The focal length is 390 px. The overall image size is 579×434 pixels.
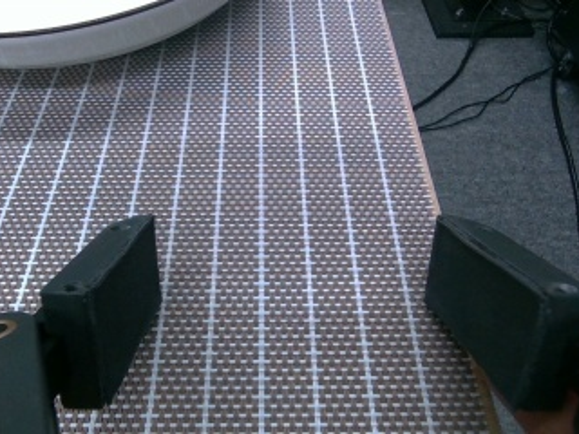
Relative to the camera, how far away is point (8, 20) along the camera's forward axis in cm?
14.8

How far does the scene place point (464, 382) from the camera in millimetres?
97

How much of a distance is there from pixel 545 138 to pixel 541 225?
271 millimetres

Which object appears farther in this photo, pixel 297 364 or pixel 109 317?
pixel 297 364

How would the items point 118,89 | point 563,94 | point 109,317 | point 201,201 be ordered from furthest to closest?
point 563,94
point 118,89
point 201,201
point 109,317

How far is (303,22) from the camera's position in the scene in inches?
6.44

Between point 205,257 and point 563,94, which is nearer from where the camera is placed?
point 205,257

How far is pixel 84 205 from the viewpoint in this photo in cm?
11.4

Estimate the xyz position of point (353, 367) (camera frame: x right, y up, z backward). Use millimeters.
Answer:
(15, -37, -97)

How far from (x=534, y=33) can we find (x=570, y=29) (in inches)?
5.12

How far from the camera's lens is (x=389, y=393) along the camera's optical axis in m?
0.094

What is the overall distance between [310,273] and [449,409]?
4.5cm

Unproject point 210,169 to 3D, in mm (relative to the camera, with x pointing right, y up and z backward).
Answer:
(-25, 15, -124)

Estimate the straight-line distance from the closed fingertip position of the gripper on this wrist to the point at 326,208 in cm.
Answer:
1.5

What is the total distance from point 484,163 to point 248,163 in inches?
39.05

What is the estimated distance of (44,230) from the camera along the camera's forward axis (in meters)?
0.109

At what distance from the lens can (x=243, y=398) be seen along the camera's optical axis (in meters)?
0.091

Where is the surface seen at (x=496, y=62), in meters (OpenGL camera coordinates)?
(0.595, 0.447, -1.174)

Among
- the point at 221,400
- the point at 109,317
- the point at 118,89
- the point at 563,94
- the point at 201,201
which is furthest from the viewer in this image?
the point at 563,94

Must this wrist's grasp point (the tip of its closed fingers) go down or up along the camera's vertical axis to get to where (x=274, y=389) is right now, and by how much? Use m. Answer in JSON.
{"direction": "down", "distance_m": 0.034}

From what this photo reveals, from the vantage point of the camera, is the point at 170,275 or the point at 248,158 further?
the point at 248,158

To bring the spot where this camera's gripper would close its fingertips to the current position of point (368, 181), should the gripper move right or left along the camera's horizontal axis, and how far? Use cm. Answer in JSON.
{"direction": "right", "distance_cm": 2.4}

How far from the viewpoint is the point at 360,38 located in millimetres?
160

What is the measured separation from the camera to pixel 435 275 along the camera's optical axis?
0.294 ft

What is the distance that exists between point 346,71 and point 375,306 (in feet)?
0.297

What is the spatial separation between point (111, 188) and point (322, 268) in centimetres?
6.8

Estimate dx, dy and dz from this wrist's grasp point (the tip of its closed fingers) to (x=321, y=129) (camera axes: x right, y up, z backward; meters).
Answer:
(0.010, 0.036, -0.022)
